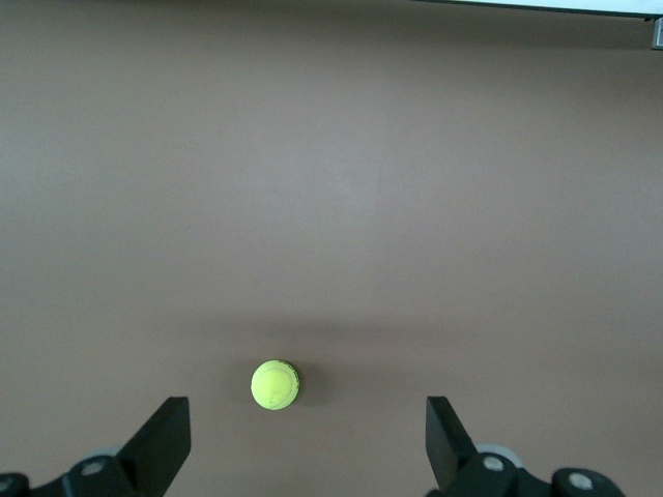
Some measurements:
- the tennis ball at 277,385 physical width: 6.7 cm.
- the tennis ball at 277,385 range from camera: 54.7 cm.
